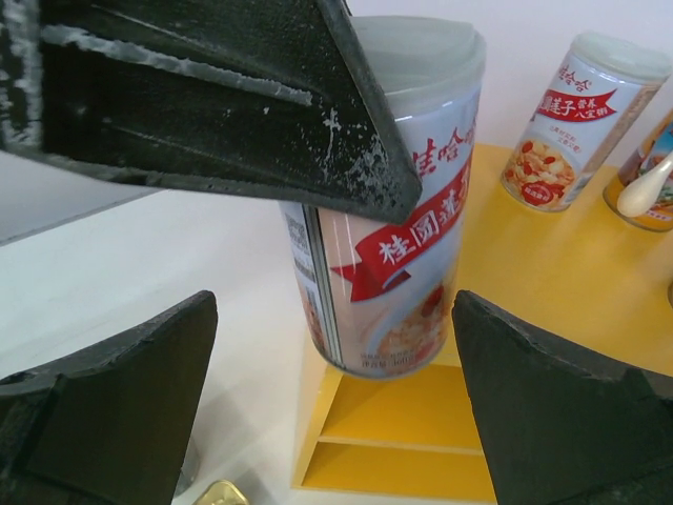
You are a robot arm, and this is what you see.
Input: A puck slides from the tin at column 655, row 147 horizontally toward the right border of the image. Will it go over the image's central vertical line?
(1) no (2) yes
Output: 1
Input: Which direction, left or right, would you tug the tall can at column 606, row 79 to get it nearer the middle of the image?
(1) right (2) left
Output: 2
